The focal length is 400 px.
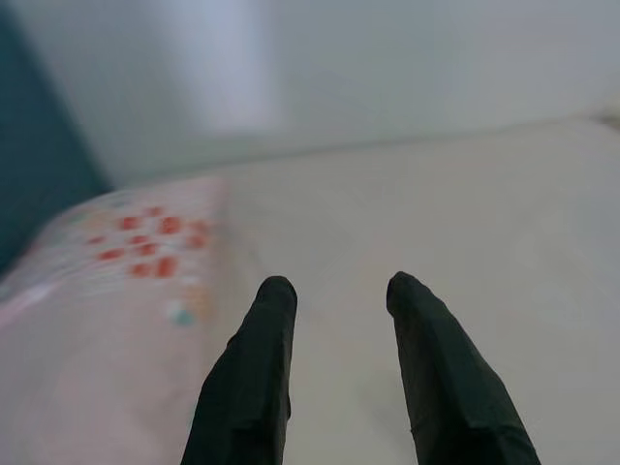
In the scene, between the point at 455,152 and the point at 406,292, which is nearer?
the point at 406,292

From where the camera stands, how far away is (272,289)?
0.318ft

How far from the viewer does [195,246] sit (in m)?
0.597

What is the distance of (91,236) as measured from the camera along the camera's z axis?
1.897 feet

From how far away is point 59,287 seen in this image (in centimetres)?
50.2

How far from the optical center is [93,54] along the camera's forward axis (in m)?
0.831

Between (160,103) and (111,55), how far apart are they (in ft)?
0.425

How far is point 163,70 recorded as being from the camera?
847mm

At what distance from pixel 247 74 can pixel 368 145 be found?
0.321 meters

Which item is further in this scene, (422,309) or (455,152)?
(455,152)

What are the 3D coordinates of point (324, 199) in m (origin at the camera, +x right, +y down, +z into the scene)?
(0.024, -0.063, 0.806)

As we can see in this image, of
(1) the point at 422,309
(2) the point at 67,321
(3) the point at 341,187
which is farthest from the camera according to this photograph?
(3) the point at 341,187

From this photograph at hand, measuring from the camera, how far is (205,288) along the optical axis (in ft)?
1.872

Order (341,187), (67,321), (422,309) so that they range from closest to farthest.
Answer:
(422,309) → (67,321) → (341,187)

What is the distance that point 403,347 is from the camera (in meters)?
0.093

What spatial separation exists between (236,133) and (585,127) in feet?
2.588

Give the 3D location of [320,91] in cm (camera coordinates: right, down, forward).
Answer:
(1.8, -30.9, 87.7)

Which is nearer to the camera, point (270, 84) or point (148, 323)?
point (148, 323)

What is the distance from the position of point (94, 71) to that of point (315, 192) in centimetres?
54.6

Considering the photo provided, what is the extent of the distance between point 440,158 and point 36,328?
2.530ft

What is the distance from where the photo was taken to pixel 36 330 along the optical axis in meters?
0.450

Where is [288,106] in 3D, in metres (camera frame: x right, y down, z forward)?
(-0.054, -0.282, 0.896)

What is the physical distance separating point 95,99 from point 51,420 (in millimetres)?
744
